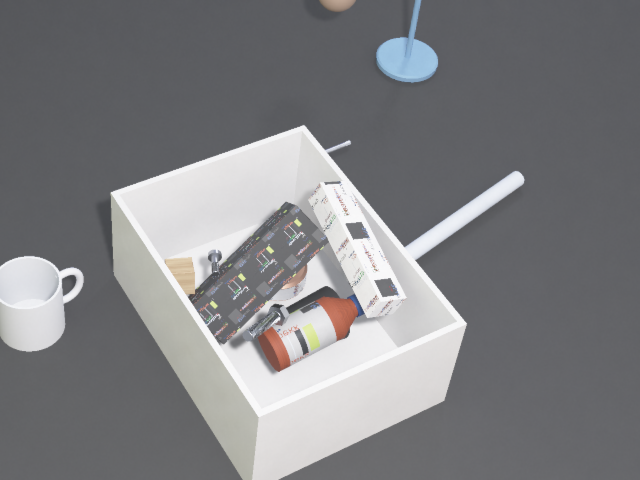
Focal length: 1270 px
Let me know whether the block near (183, 273) is farther from the camera than 300 cm. Answer yes or no.
Answer: no
what depth is the box near (357, 249) at
Answer in a sentence.
Answer: As far as I can tell, the box near (357, 249) is 165 cm from the camera.
So how far is the block near (183, 273) from the box near (357, 249)? Answer in a sentence.
Answer: In the real scene, the block near (183, 273) and the box near (357, 249) are separated by 24 cm, point to point.
camera to the bottle near (309, 330) distance pls
Answer in a sentence.
Answer: Along the camera's viewing axis, the bottle near (309, 330) is 164 cm out.
What distance is the spot at (376, 325) from the camera at? Answer in a sentence.
Answer: In this image, the depth of the spot at (376, 325) is roughly 180 cm.
